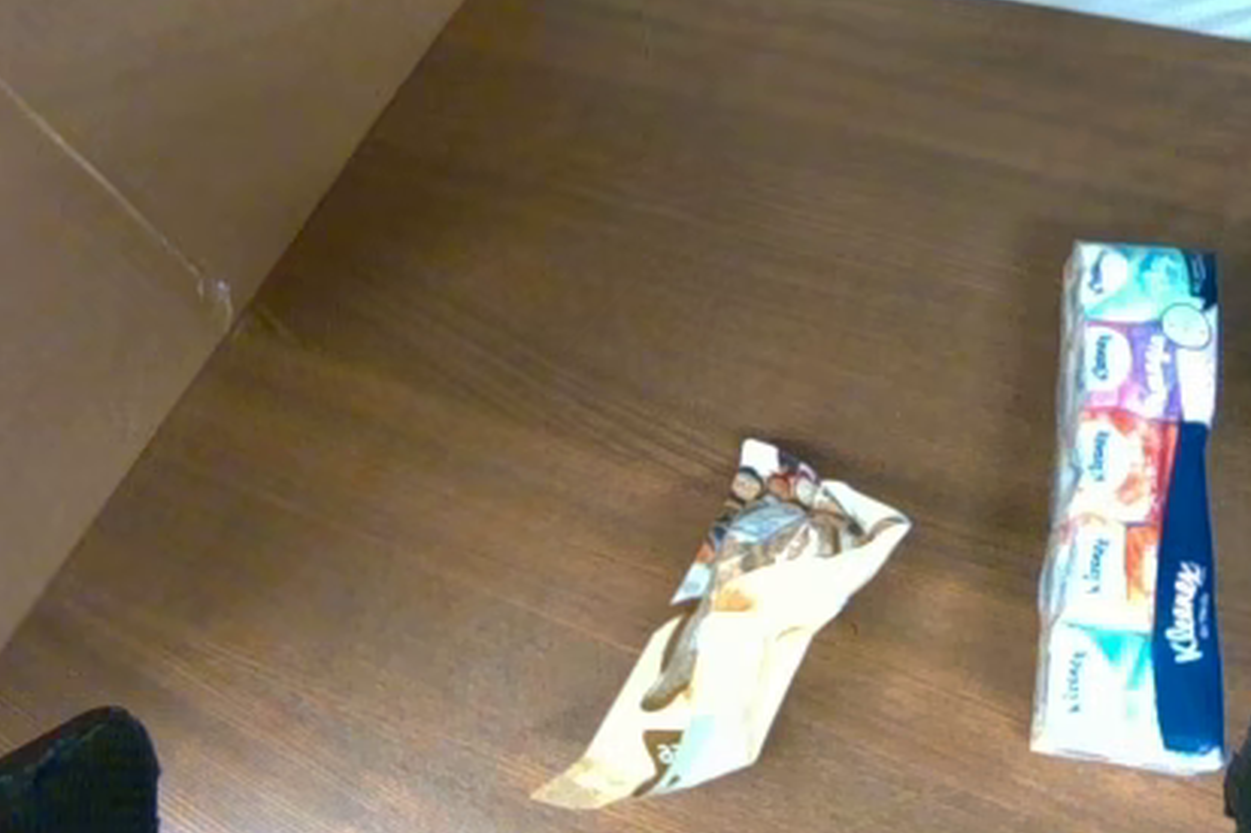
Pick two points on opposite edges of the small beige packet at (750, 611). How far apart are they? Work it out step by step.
True span ≈ 17.5 cm
Edges: (641, 795), (828, 483)
Span in the image = √((828 - 641)² + (795 - 483)²) = 364 px
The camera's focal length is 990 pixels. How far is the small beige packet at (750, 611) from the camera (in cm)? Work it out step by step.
Depth = focal length · true span / span in the image = 990 · 17.5 / 364 = 47.6 cm
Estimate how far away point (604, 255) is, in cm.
64.8
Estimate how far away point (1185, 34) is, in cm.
66.8
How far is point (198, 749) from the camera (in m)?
0.533
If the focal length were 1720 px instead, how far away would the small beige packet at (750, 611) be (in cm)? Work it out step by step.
Depth = focal length · true span / span in the image = 1720 · 17.5 / 364 = 82.7 cm
